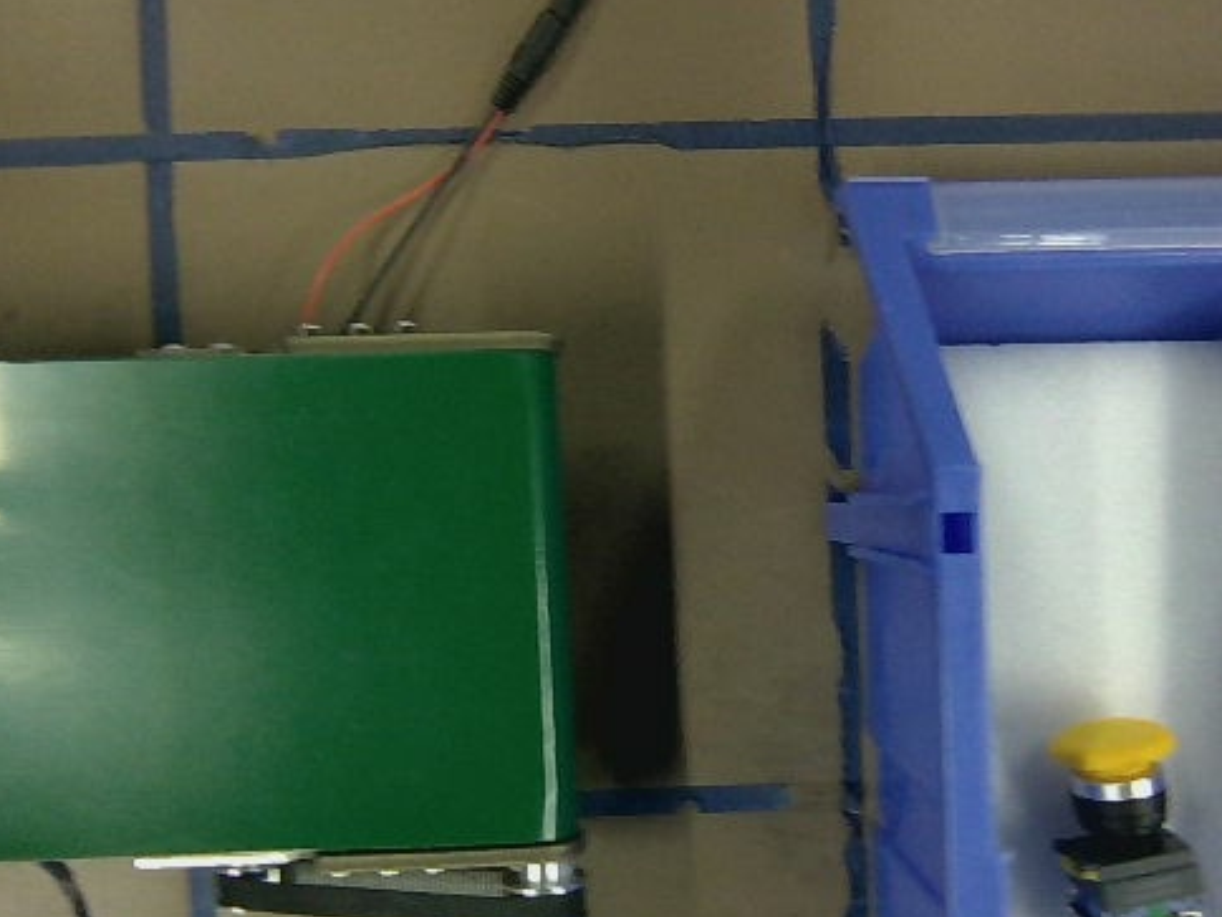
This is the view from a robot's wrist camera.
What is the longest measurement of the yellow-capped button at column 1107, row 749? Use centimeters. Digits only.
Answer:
3.9
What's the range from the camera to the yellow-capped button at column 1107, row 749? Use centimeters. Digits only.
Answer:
38.3
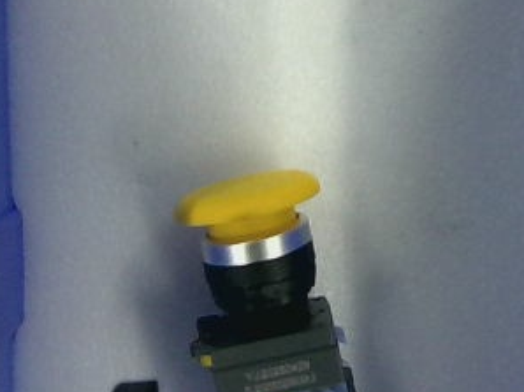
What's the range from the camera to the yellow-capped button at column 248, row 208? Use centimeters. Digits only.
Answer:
21.3
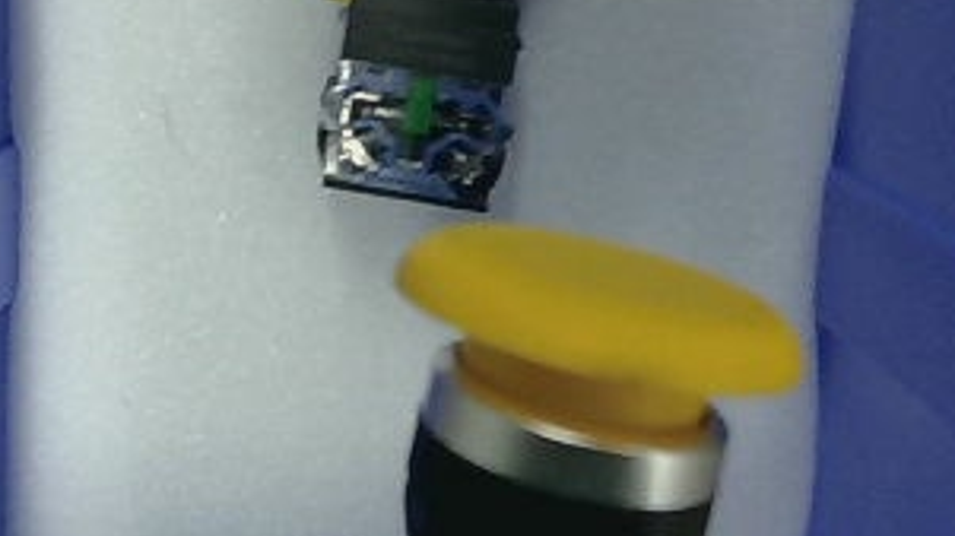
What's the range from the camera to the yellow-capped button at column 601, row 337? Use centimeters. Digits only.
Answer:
14.4
